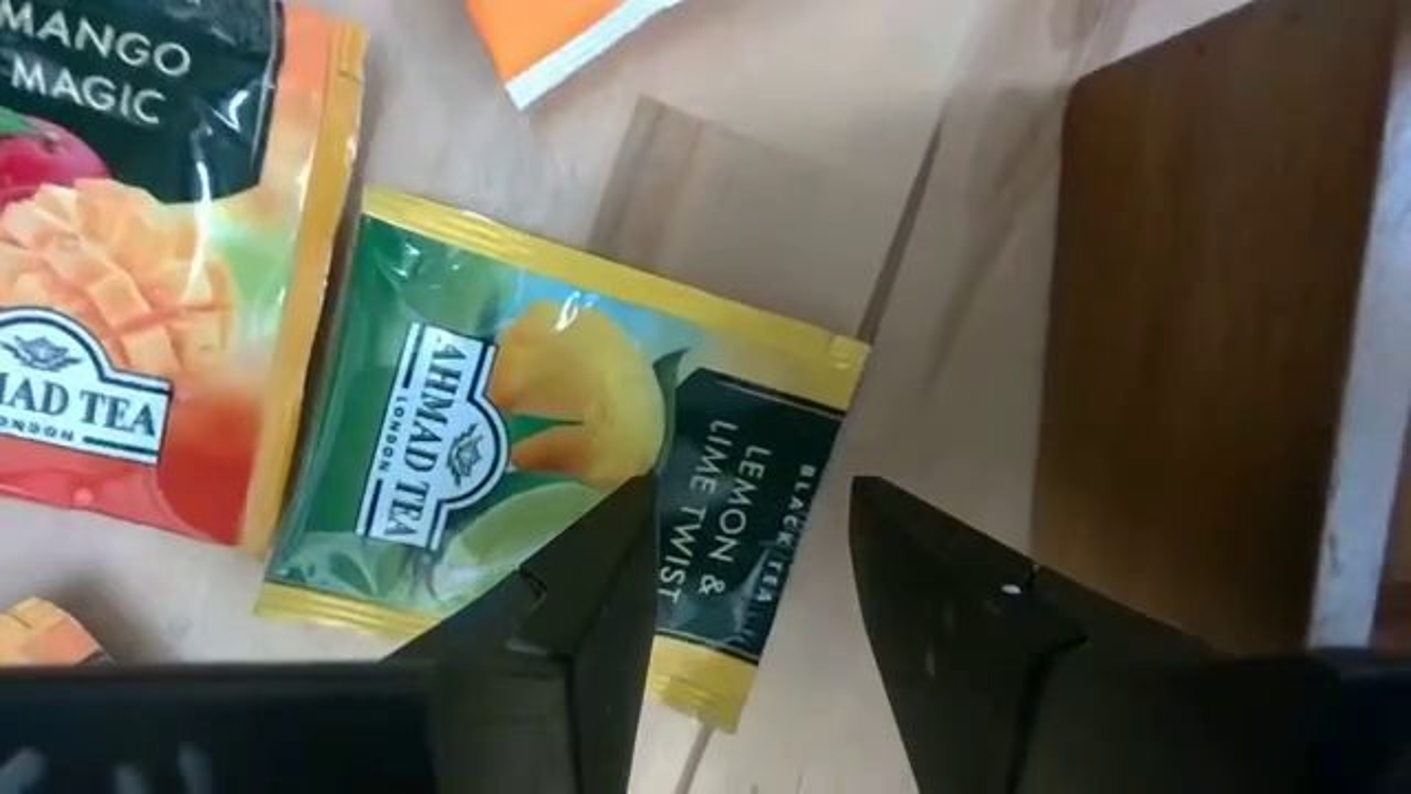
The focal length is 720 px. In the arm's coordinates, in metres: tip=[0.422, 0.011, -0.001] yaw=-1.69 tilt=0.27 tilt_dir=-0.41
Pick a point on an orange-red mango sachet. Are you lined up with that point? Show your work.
Orange-red mango sachet: pixel (144, 290)
Going straight down, the gripper lands at: (766, 509)
Error right in the picture ~ -0.087 m
Error up in the picture ~ 0.034 m
Picture right, in the arm's axes = (cos(yaw), sin(yaw)) = (cos(-1.69), sin(-1.69)) = (-0.119, -0.993)
Picture up, in the arm's axes = (-sin(yaw), cos(yaw)) = (0.993, -0.119)
Move = error right * picture right + error up * picture up = -0.087 * (-0.119, -0.993) + 0.034 * (0.993, -0.119) = (0.044, 0.082) m
Goal = tip + move = (0.422, 0.011) + (0.044, 0.082) = (0.466, 0.093) m
Distance to move = sqrt(0.044**2 + 0.082**2) = 0.093 m
Lined up (within 0.02 m)? 0.093 >= 0.02, so no
